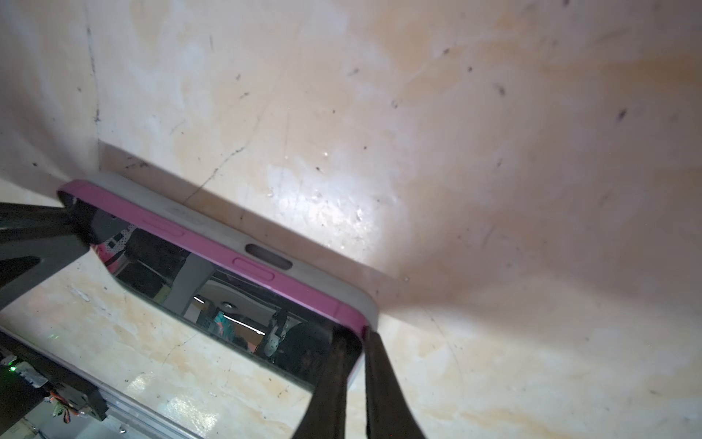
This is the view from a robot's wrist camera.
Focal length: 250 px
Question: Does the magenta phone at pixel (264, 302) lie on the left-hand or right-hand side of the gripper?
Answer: Left.

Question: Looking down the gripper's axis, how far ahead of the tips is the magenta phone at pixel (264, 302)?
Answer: 14 mm.

